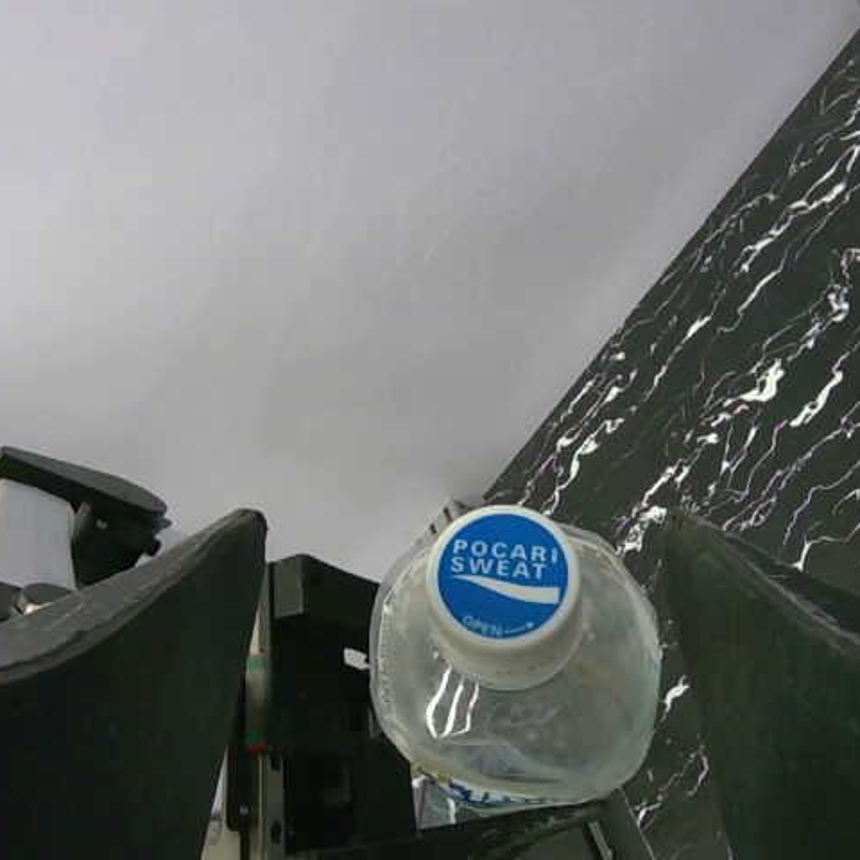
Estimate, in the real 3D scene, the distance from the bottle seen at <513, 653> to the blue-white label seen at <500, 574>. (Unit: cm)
About 1.4 cm.
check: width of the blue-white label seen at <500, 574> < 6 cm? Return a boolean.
True
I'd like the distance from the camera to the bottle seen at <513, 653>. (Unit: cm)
About 12.8 cm.
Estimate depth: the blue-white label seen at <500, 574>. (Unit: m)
About 0.131 m.
